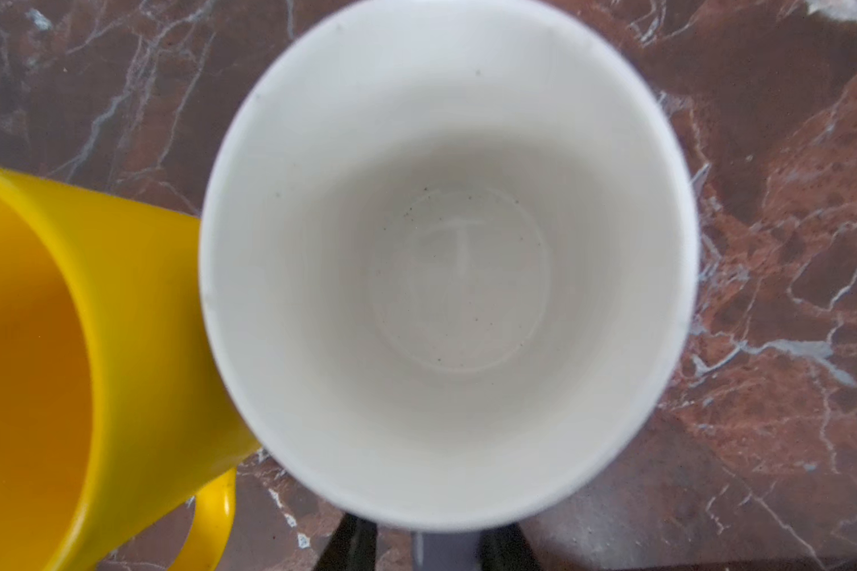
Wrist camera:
(1) Which edge should a side-to-side scan start from, left or right, if the lavender mug at [445, 253] is meant to come ahead of the yellow mug at [1, 371]?
Solution: right
(2) If the yellow mug at [1, 371] were pushed a little toward the right edge of the frame, would it get farther from the centre?
Solution: no
(3) Which has less clearance from the photo's bottom edge, the lavender mug at [445, 253] or the yellow mug at [1, 371]?
Solution: the yellow mug
